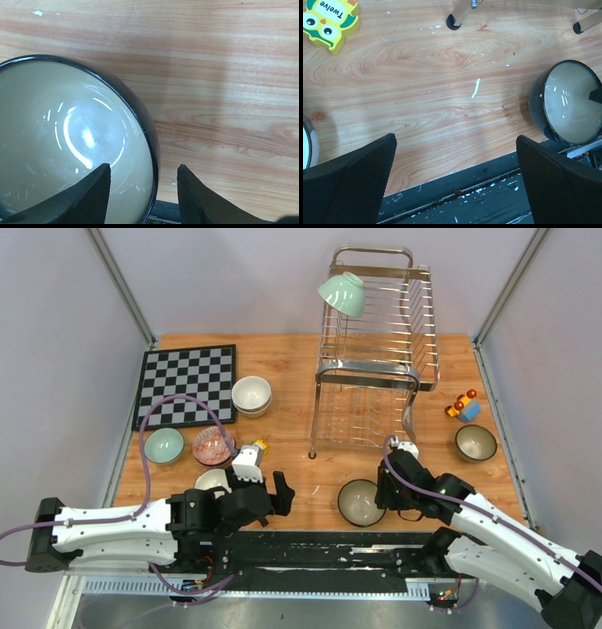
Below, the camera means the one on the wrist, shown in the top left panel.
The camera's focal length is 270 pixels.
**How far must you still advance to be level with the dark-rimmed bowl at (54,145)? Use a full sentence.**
The fingertips would draw level with the dark-rimmed bowl at (54,145) after a forward move of 3.4 cm.

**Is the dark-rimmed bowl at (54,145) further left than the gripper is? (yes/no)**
yes

